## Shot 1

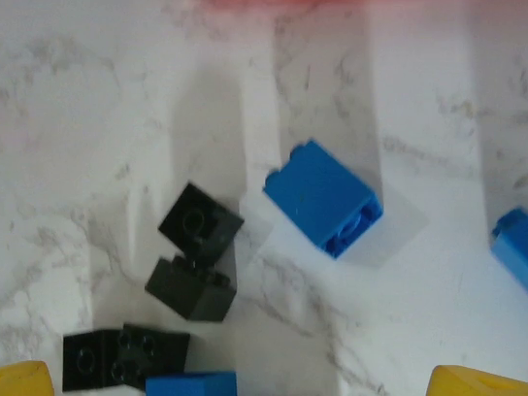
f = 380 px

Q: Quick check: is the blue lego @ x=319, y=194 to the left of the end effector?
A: No
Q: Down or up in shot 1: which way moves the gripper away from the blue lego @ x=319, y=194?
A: down
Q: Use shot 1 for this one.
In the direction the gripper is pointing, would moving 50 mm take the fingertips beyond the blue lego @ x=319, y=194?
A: No
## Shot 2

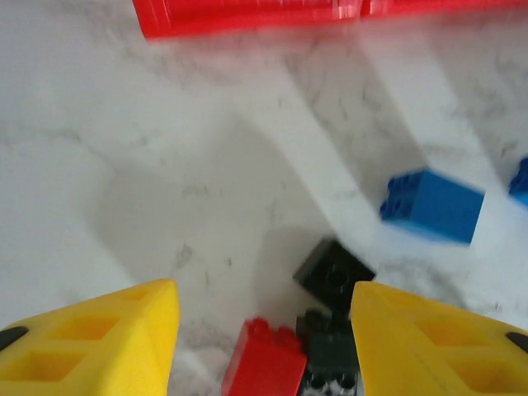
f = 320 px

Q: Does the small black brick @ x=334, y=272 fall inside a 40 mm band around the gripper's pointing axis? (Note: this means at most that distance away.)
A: No
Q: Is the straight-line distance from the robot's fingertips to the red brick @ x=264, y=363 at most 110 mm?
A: Yes
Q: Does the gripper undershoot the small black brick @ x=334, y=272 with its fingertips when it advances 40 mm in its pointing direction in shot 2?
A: Yes
